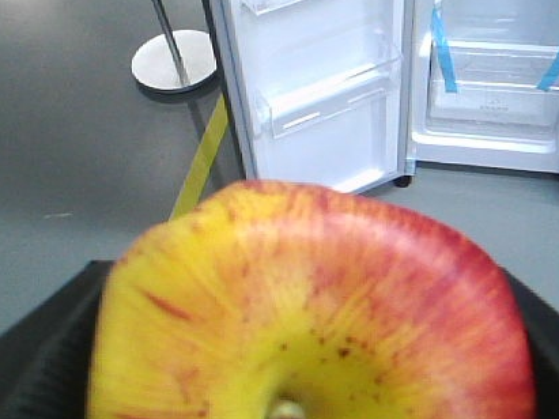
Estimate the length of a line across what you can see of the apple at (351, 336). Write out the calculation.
Physical span: about 5.7 cm
Opposite edges: (95, 336), (525, 336)
Span in pixels = 525 - 95 = 430 px
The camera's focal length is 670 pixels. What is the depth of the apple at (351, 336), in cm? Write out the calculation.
Depth = focal length * physical span / span in pixels = 670 * 5.7 / 430 = 8.9 cm
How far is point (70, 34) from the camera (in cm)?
220.6
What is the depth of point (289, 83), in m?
1.22
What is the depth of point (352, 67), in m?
1.26
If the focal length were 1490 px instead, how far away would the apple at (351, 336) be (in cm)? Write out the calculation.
Depth = focal length * physical span / span in pixels = 1490 * 5.7 / 430 = 19.8 cm
